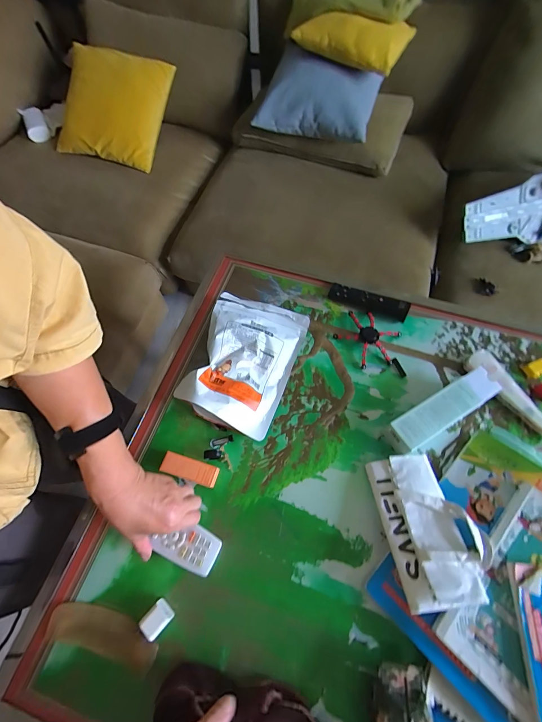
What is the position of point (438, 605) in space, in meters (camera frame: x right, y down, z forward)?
(0.194, 0.283, 0.363)

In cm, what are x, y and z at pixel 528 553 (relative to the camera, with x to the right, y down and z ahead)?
(32.1, 24.1, 39.1)

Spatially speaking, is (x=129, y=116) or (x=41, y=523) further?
(x=129, y=116)

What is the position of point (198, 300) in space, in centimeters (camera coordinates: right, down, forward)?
(-15.0, -12.6, 64.9)

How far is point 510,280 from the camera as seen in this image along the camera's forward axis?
3.376 feet

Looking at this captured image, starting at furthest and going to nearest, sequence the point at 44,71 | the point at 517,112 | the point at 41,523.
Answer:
1. the point at 44,71
2. the point at 517,112
3. the point at 41,523

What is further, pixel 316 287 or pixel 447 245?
pixel 447 245

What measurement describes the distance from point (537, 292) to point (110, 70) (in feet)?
5.632

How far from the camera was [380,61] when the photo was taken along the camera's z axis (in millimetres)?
1005

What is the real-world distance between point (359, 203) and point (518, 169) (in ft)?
2.183

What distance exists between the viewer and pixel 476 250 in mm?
1047

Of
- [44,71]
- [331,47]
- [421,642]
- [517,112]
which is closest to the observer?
[421,642]

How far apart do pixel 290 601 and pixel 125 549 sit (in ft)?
0.797

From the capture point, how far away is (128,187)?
1246 mm

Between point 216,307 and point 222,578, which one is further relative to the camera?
point 216,307

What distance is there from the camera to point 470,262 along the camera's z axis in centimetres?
104.7

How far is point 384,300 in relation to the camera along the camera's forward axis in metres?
0.600

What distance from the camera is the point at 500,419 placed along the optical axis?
1.717 ft

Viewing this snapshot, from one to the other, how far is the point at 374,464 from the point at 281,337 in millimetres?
260

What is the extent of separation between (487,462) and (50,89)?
2.101 meters

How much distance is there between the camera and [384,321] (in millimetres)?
601

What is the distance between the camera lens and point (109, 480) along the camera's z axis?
356 mm

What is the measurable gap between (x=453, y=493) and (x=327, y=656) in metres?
0.275
